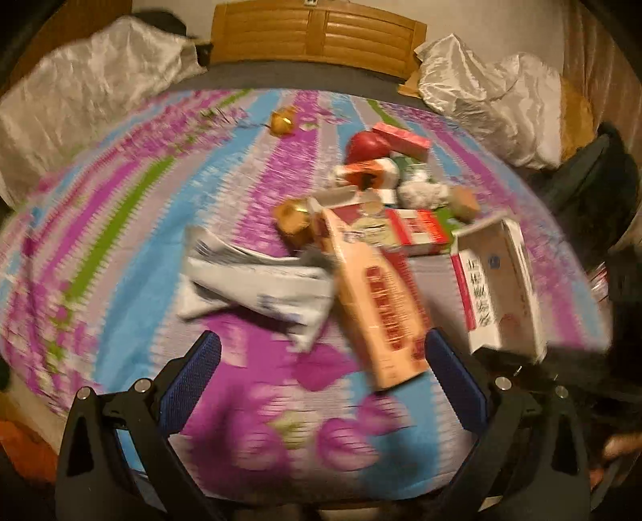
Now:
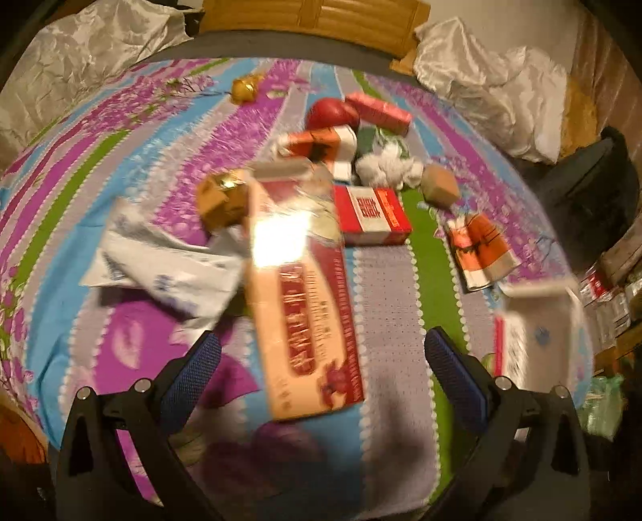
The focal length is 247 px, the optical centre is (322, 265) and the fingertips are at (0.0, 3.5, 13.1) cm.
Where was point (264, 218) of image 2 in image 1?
[343, 237]
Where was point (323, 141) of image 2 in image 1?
[371, 171]
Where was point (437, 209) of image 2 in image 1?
[464, 222]
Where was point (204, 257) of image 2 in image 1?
[297, 271]
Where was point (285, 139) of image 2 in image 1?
[341, 170]
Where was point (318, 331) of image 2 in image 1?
[403, 314]
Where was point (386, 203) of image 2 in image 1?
[427, 221]
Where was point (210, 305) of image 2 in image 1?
[311, 311]
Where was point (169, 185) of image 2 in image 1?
[239, 209]
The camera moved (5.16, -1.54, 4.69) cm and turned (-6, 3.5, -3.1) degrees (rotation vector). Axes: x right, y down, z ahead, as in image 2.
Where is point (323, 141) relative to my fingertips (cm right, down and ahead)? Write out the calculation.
Same point in image 1: (371, 171)
Lens distortion: too large to triangulate
Estimated depth: about 23.7 cm
Right of the camera: about 0.0 cm
Down from the camera: about -13.1 cm
From the fingertips = (right, down, depth) - fingertips = (0.0, -13.1, 23.7) - (0.0, 3.5, 13.1) = (0.0, -16.6, 10.6) cm
Between the fingers? no
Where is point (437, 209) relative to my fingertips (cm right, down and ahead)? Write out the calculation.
Same point in image 1: (464, 222)
Lens distortion: too large to triangulate
Estimated depth: about 28.1 cm
Right of the camera: about 14.5 cm
Down from the camera: about -7.1 cm
From the fingertips = (right, down, depth) - fingertips = (14.5, -7.1, 28.1) - (0.0, 3.5, 13.1) = (14.5, -10.6, 15.0) cm
Between the fingers? no
